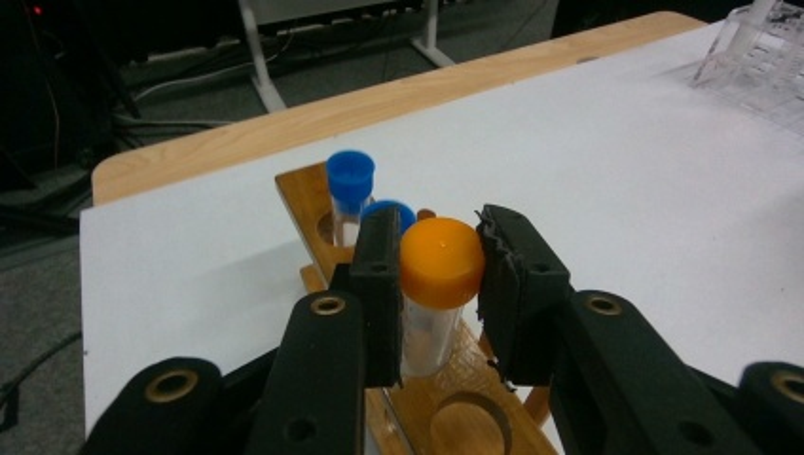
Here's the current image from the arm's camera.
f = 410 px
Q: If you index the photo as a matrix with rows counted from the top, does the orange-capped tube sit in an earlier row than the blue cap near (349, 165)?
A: no
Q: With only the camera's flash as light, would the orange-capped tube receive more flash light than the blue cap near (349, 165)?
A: yes
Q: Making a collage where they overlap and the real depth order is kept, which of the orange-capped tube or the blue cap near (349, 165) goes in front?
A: the orange-capped tube
